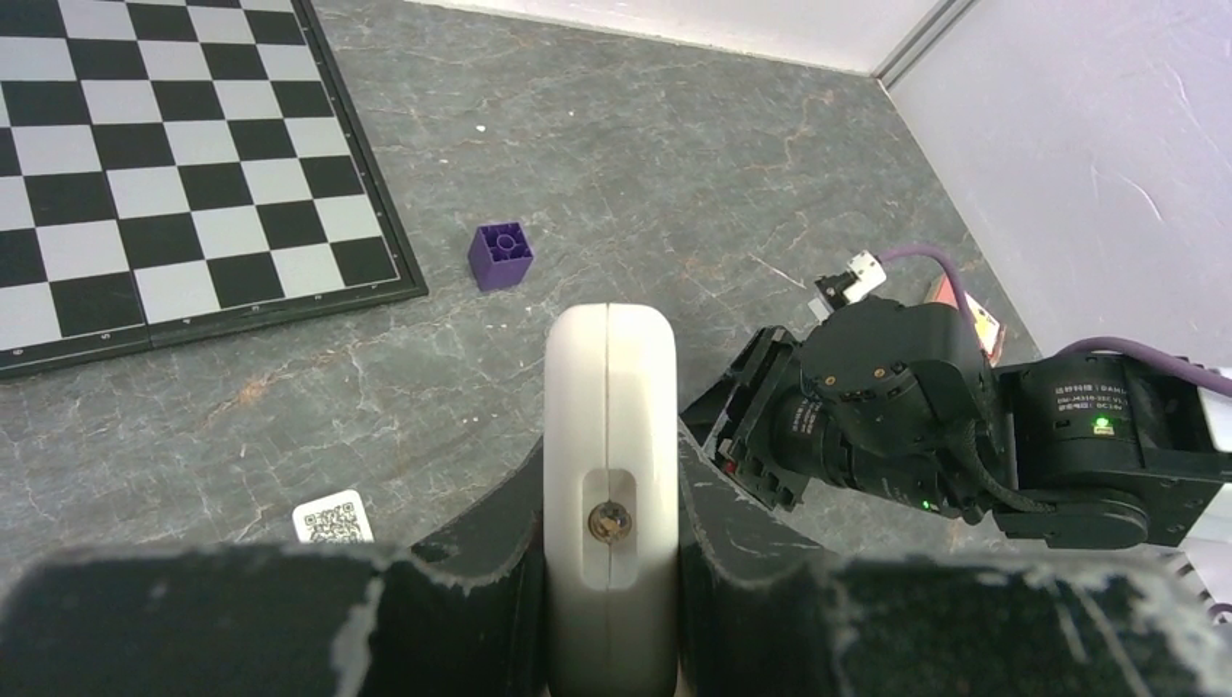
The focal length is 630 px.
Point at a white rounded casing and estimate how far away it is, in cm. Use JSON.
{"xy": [609, 362], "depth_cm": 8.2}
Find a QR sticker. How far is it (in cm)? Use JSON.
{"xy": [331, 522], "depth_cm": 34.1}
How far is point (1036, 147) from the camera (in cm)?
77.8
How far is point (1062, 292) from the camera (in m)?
0.770
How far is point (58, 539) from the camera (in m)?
0.307
